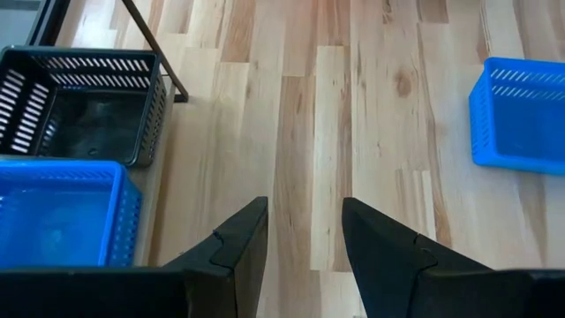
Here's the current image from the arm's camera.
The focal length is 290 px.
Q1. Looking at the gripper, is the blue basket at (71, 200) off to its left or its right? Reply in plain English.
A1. To line up with the blue basket at (71, 200), the gripper must shift left.

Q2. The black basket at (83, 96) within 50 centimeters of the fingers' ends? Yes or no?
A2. yes

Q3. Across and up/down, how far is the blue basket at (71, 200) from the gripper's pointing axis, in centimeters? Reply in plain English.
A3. To center the blue basket at (71, 200) on the tool axis, the gripper moves 21.8 centimeters left and 7.4 centimeters down.

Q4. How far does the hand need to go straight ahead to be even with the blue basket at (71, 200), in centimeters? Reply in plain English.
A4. To be level with the blue basket at (71, 200), the gripper must still advance 14.9 centimeters.

